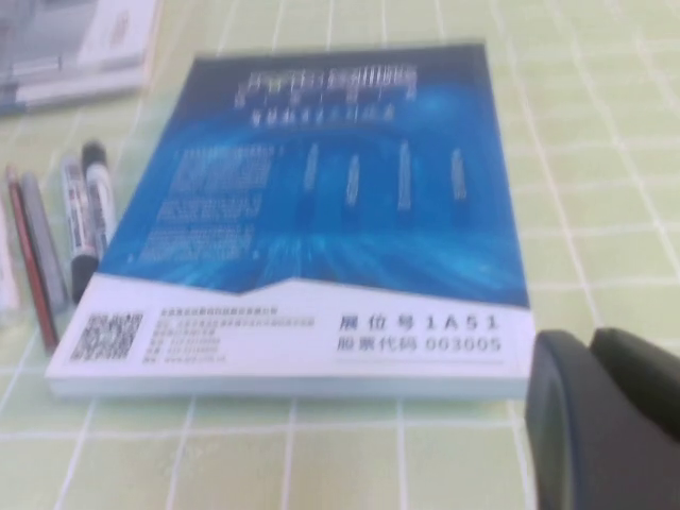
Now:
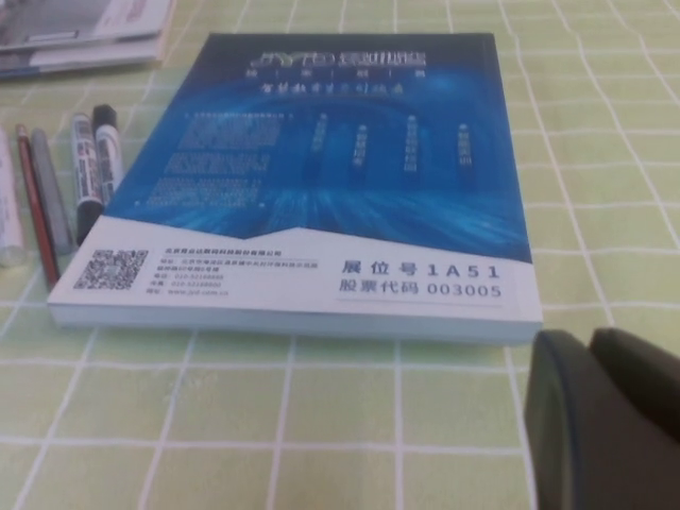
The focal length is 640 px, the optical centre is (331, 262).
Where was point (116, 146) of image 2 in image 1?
[107, 188]
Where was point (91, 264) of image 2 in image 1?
[87, 331]
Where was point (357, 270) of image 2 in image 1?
[354, 326]
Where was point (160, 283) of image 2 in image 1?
[157, 350]
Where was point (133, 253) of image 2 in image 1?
[128, 317]
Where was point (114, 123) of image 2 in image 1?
[104, 161]
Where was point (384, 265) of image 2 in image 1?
[381, 318]
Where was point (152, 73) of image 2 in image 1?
[140, 102]
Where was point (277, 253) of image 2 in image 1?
[273, 310]
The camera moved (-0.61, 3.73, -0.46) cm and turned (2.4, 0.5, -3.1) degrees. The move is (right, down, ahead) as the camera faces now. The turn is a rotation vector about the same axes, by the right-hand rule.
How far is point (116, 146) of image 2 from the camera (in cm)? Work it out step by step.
Match in image 1: (107, 188)
Lens distortion: small
Without the rotation = (107, 188) rotated by (-2.4, -0.5, 3.1) degrees = (105, 203)
Shift in y = 203 - 146 = 57 px
Pixels from centre = 203 - 262 = -59 px
Depth = (focal length · move down - pixels from centre · move ahead) / shift = (640 · 3.73 - (-59) · (-0.46)) / 57 = (2387.2 - 27.14) / 57 = 2360.06 / 57 = 41.4 cm
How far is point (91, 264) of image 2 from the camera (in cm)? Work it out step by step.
Match in image 1: (87, 331)
Lens distortion: small
Without the rotation = (87, 331) rotated by (-2.4, -0.5, 3.1) degrees = (75, 345)
Shift in y = 345 - 264 = 81 px
Pixels from centre = 345 - 262 = 83 px
Depth = (focal length · move down - pixels from centre · move ahead) / shift = (640 · 3.73 - 83 · (-0.46)) / 81 = (2387.2 - (-38.18)) / 81 = 2425.38 / 81 = 29.9 cm
